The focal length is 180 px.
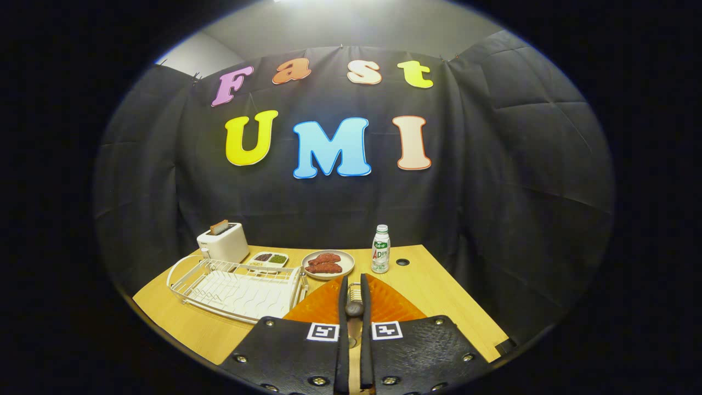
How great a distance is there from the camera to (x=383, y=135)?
74.2 cm

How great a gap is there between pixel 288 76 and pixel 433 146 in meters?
0.86

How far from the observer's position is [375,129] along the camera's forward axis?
737mm

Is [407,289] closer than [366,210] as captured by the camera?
Yes

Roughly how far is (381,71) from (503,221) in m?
1.01

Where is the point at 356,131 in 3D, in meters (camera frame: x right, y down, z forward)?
(0.000, -0.370, 0.733)

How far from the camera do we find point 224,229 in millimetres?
584

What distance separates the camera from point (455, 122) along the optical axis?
72.6 cm

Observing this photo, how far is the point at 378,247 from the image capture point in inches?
22.32

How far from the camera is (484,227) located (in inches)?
26.09

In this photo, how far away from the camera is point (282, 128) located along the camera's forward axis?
715mm

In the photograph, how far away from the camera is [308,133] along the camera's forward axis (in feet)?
2.39

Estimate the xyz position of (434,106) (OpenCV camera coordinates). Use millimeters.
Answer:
(393, -568, 718)

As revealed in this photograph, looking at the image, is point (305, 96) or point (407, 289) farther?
point (305, 96)

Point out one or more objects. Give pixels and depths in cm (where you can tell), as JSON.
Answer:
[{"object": "white wire dish rack", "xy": [236, 288]}, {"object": "orange ribbed plastic plate", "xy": [378, 302]}, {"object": "wooden table", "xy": [439, 296], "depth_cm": 42.5}, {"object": "dark-handled metal spoon", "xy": [355, 303]}, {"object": "small white bottle", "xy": [380, 249], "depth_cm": 56.7}]

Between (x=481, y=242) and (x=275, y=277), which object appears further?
(x=481, y=242)

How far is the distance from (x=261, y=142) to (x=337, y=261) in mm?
700

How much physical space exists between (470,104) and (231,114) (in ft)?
4.11
